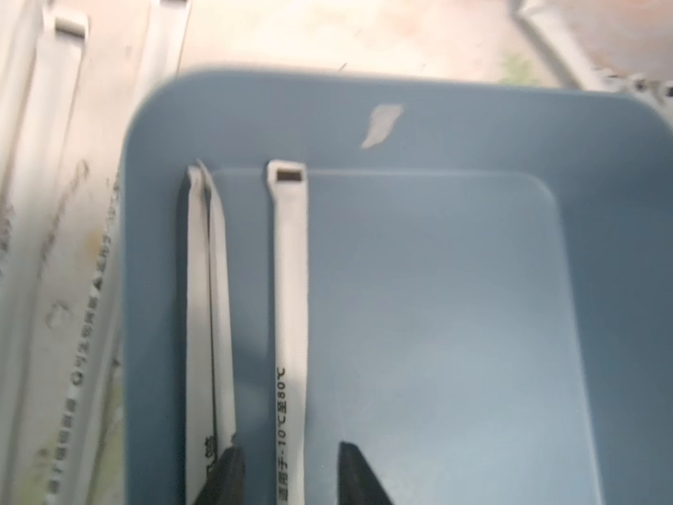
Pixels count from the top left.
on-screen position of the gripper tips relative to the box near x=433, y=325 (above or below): below
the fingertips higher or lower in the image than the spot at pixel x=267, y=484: higher
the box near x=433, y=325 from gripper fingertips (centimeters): 7
